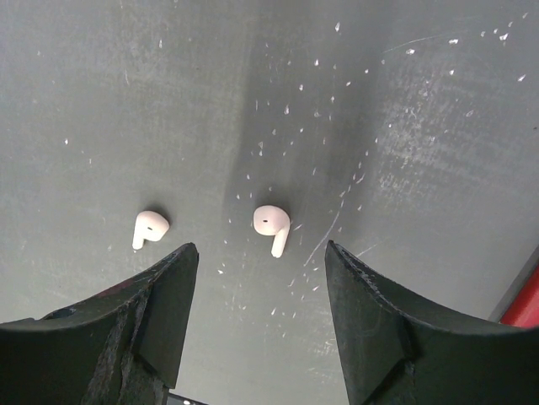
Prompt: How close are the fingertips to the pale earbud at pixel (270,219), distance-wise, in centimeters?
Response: Measured at the fingertips, my distance to the pale earbud at pixel (270,219) is 2.0cm.

